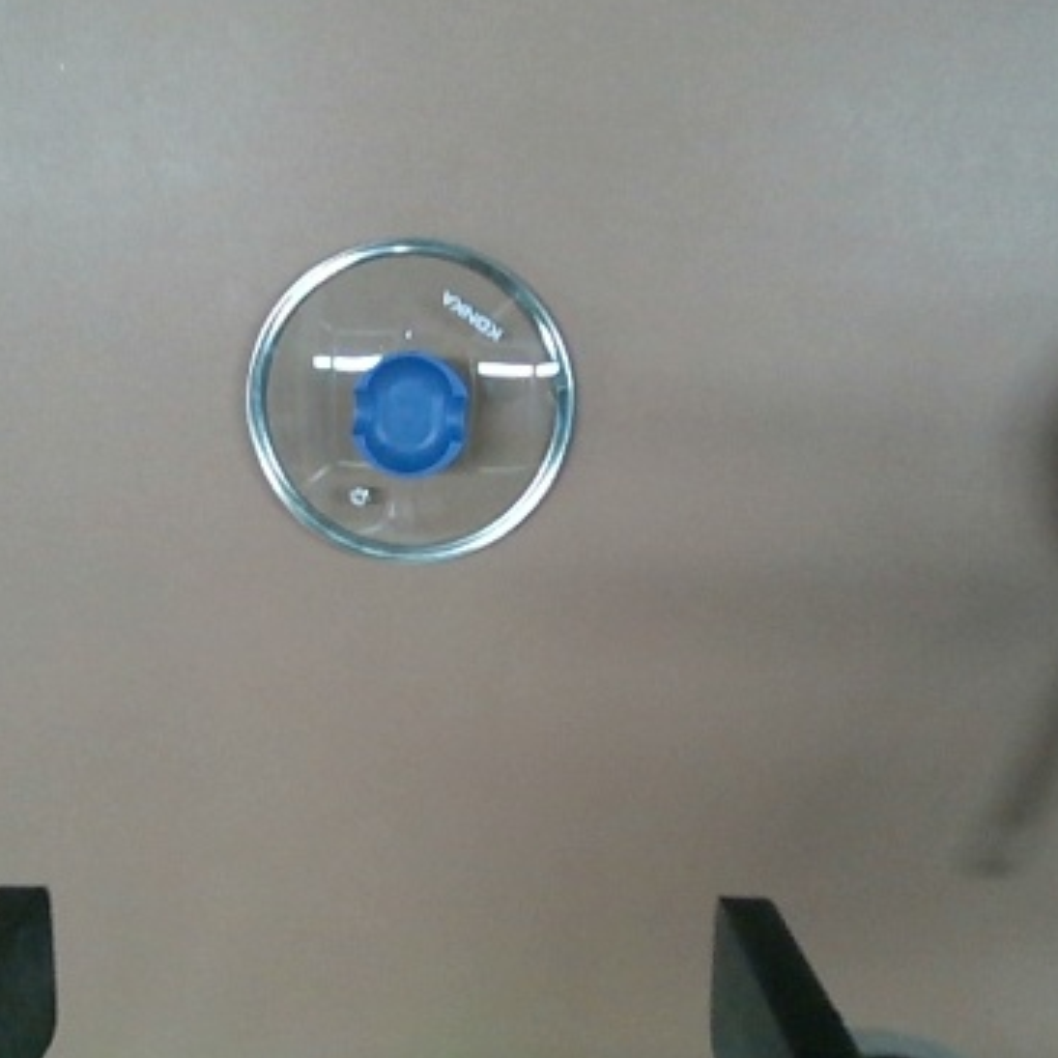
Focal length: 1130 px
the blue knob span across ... 5 centimetres
